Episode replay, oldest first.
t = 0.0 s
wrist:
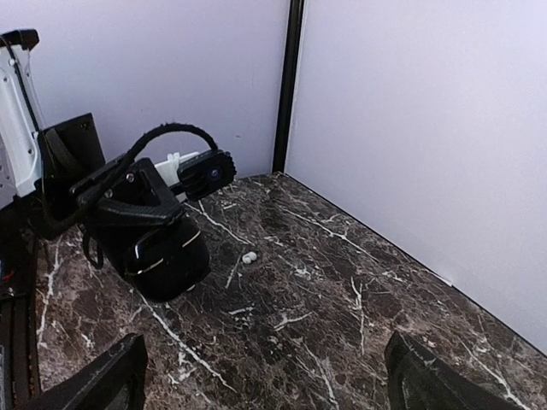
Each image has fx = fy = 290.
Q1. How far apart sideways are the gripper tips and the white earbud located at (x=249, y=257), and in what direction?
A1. About 3.0 centimetres left, I think.

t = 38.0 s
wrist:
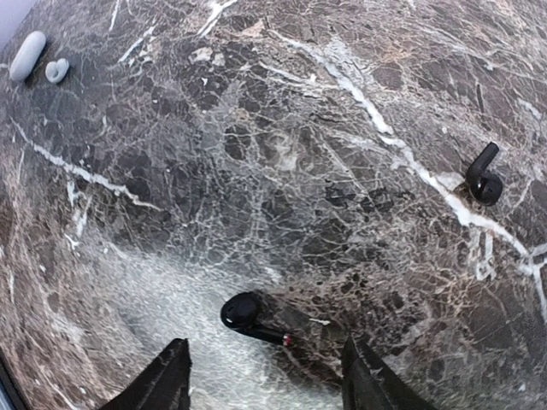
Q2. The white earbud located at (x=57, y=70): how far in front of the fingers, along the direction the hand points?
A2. The white earbud located at (x=57, y=70) is 17.9 centimetres ahead.

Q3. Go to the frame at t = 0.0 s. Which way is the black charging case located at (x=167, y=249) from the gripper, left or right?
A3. Left, I think.

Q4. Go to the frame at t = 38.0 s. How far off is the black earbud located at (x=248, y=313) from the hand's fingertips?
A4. That's about 2.9 centimetres.

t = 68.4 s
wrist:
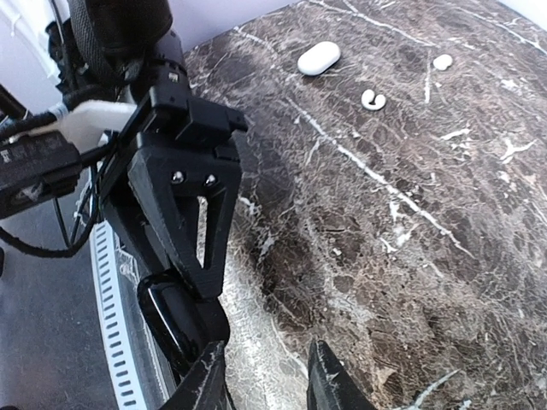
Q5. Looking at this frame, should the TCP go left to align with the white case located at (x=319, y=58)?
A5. Nope

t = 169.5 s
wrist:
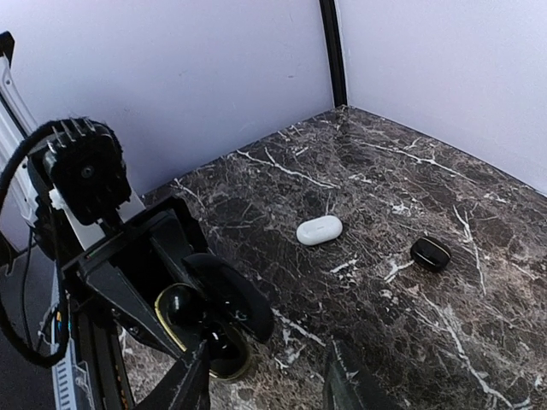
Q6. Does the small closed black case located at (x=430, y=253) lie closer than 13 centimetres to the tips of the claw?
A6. Nope

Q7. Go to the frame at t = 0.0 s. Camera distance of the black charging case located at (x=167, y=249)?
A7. Roughly 16.0 centimetres from the viewpoint.

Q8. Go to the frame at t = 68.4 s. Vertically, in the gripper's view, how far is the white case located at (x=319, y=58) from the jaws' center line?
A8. That's 11.2 centimetres up, gripper frame.

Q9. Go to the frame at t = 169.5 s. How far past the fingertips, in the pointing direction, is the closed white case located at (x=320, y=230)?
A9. Approximately 28.9 centimetres.

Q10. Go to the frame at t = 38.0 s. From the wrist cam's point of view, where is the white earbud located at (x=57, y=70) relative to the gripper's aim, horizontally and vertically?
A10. 19.6 centimetres left and 11.3 centimetres up in the tool frame.

